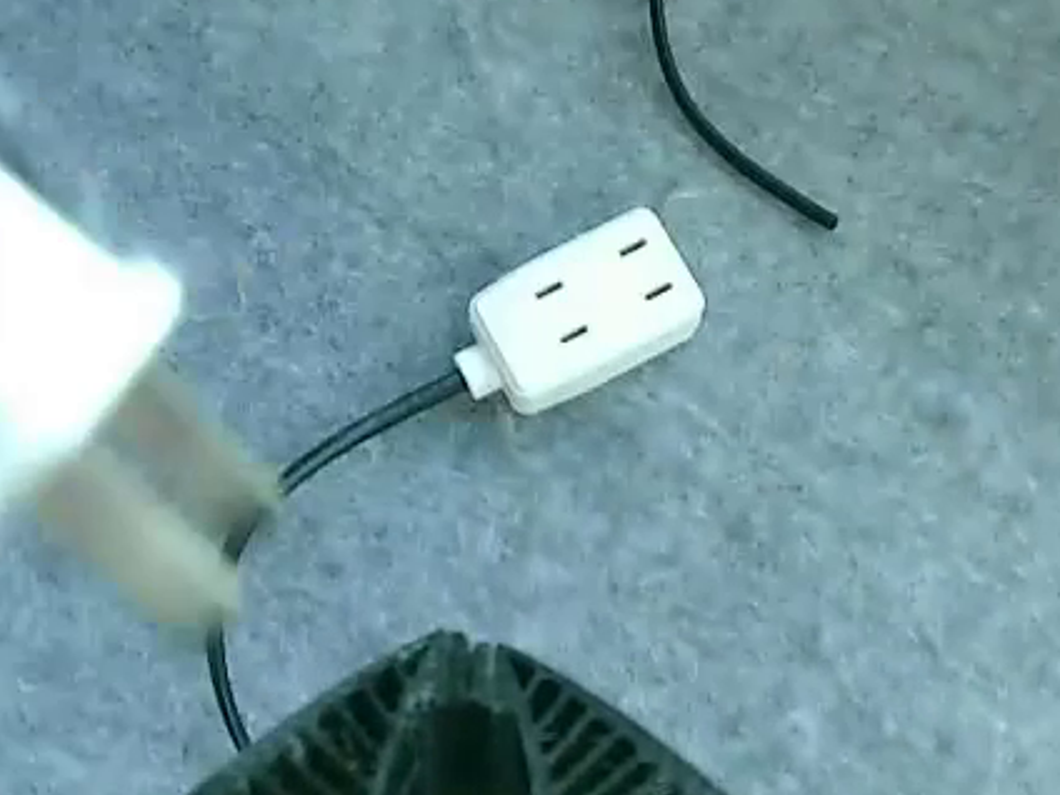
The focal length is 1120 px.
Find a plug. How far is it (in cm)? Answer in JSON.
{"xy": [603, 301], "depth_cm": 25.4}
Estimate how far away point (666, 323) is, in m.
0.254
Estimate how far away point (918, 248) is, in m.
0.286
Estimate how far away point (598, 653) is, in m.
0.264
